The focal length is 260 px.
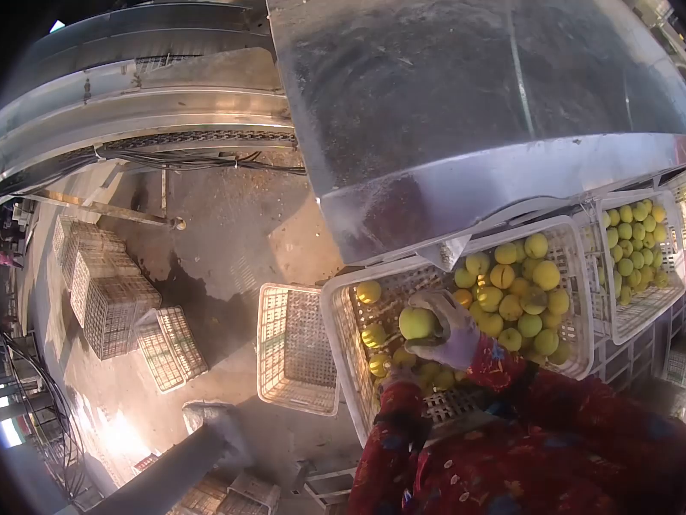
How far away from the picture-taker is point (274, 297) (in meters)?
1.120

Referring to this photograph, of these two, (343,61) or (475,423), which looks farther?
(475,423)

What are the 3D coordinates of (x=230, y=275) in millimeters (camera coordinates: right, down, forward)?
(-711, 108, 1557)

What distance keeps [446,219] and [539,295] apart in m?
0.434

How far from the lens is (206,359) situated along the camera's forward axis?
1.651 meters

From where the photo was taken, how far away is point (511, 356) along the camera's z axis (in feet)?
1.013

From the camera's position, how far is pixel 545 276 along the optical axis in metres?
0.430

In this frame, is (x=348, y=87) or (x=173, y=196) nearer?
(x=348, y=87)

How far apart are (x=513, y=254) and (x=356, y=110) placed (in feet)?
1.751

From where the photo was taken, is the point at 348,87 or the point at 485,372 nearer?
the point at 348,87

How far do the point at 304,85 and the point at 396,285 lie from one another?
0.584 metres

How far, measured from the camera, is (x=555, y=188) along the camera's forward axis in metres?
0.134

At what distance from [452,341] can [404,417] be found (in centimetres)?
17.5

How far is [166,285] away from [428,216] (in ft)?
7.075

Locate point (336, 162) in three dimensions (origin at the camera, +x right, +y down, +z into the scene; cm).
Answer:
(-0.4, -4.9, 12.9)

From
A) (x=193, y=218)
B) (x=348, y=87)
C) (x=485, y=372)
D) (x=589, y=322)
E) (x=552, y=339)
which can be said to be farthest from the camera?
(x=193, y=218)

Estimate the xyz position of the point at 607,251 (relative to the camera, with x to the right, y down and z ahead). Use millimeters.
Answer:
(556, -21, 344)

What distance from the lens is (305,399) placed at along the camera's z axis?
106.0 cm

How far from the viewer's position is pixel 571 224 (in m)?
0.370

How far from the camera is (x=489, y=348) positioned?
317 millimetres

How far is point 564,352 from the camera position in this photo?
1.388 feet

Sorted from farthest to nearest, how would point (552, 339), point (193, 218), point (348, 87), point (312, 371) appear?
point (193, 218) → point (312, 371) → point (552, 339) → point (348, 87)

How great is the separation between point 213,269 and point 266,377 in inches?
33.76
